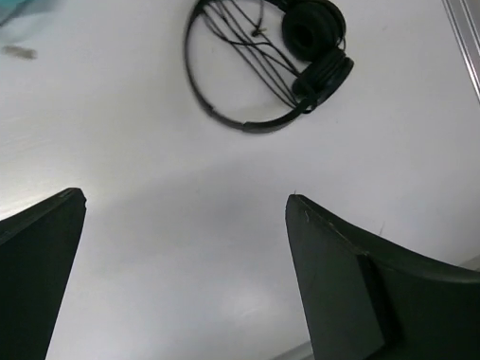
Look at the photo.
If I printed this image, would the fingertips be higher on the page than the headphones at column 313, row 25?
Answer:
no
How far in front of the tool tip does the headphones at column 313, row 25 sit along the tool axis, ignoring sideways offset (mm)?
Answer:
approx. 286 mm
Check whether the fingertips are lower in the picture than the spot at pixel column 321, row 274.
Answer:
no
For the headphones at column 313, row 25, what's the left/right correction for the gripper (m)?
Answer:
right by 0.13 m
